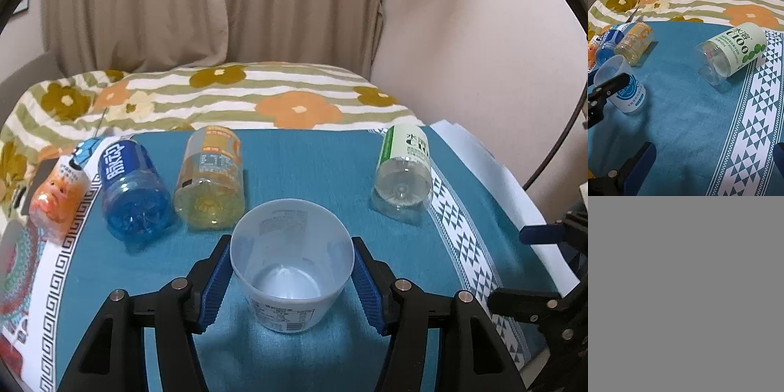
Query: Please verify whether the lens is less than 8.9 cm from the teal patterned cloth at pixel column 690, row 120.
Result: nope
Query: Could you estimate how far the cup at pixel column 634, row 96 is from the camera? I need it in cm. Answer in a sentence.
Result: Along the camera's viewing axis, the cup at pixel column 634, row 96 is 20.3 cm out.
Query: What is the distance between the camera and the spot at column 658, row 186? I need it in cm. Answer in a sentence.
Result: From the lens, the spot at column 658, row 186 is about 15.8 cm away.
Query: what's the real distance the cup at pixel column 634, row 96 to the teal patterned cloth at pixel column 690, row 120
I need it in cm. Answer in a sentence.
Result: The direct distance between the cup at pixel column 634, row 96 and the teal patterned cloth at pixel column 690, row 120 works out to 9.2 cm.
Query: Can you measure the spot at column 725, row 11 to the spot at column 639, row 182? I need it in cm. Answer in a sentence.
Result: The direct distance between the spot at column 725, row 11 and the spot at column 639, row 182 works out to 79.5 cm.
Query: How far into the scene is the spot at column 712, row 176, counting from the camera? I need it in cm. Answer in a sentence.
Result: The image puts the spot at column 712, row 176 at a depth of 15.0 cm.
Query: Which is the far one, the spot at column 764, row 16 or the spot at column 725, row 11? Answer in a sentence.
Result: Of the spot at column 764, row 16 and the spot at column 725, row 11, the more remote from the camera is the spot at column 725, row 11.
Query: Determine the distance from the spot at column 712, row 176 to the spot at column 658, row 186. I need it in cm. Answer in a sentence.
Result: The spot at column 658, row 186 lies at a distance from the spot at column 712, row 176 of about 7.6 cm.
